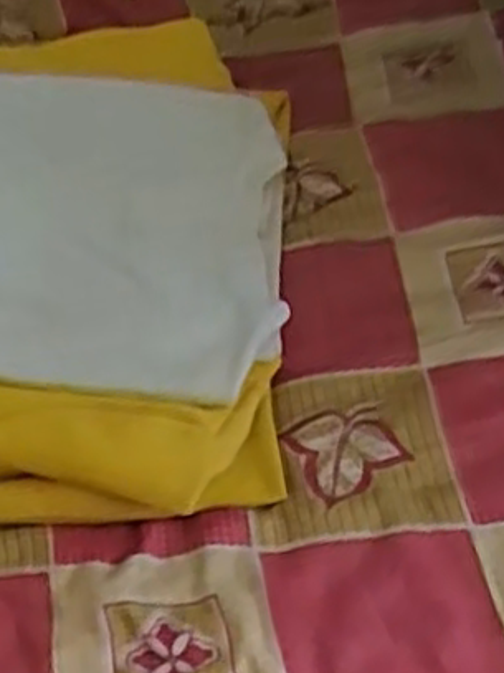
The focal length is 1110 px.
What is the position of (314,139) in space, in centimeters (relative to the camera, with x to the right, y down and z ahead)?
(4.0, -12.5, 71.0)

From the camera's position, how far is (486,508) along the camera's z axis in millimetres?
527

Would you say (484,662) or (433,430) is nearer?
(484,662)

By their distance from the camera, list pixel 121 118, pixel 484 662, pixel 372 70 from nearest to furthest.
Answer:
pixel 484 662 → pixel 121 118 → pixel 372 70

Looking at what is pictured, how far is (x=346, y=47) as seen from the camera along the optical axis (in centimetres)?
74.7

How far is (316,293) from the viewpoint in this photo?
62.5 cm

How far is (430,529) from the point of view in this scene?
1.716 ft

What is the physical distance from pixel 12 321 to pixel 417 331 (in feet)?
0.700

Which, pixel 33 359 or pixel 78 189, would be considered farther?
pixel 78 189

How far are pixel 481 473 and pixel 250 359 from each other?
127 millimetres

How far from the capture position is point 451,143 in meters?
0.690

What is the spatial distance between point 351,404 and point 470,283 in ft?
0.347

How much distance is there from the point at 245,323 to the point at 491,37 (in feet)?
1.026

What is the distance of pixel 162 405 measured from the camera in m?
0.535

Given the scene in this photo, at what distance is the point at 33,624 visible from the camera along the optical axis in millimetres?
511

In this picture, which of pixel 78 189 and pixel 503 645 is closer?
pixel 503 645

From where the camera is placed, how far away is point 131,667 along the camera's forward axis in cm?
49.8

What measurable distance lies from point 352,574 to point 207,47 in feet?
1.186

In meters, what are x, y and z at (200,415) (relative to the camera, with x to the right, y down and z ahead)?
(-0.025, 0.038, 0.534)

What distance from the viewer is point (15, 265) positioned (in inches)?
23.65

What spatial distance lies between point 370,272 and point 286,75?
0.595 ft

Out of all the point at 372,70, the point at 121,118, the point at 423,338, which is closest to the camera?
the point at 423,338

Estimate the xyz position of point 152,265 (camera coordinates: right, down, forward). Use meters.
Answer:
(-0.053, -0.038, 0.594)
